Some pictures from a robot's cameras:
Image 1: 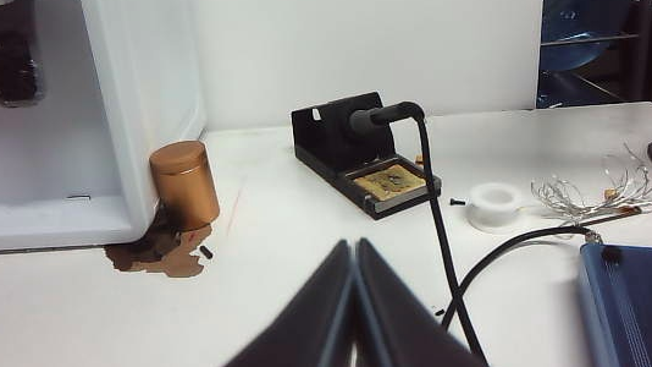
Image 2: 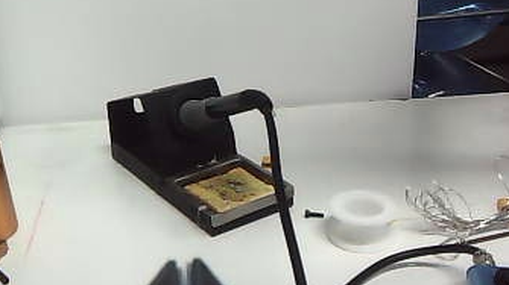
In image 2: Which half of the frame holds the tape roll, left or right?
right
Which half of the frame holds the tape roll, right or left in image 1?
right
